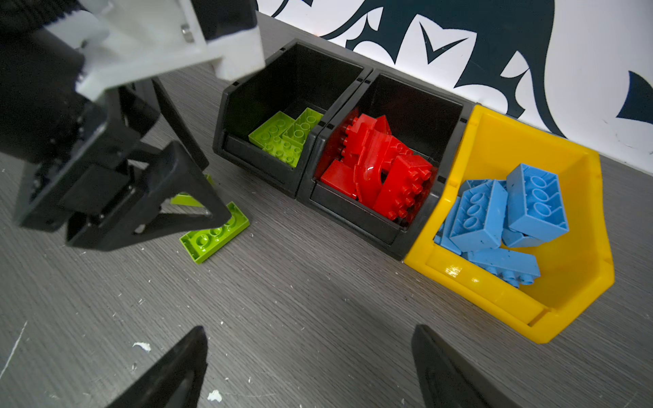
For the jaws to reach the end black bin near (304,78), they need to travel 2.1 centimetres to the left, 9.3 centimetres up and 32.5 centimetres forward.
The forward distance from the fingertips along the gripper's axis to the green brick near (270,131) is 25.1 centimetres.
In the wrist camera frame, the gripper points at the green brick near (270,131) by going up.
The fingertips would draw even with the yellow container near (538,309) after a forward move of 6.3 centimetres.
The left/right gap between the gripper fingers and the green brick near (270,131) measures 6.3 centimetres to the left.
Lining my fingers up with the lime green lego near (205,241) takes a sideways move of 11.7 centimetres to the left.
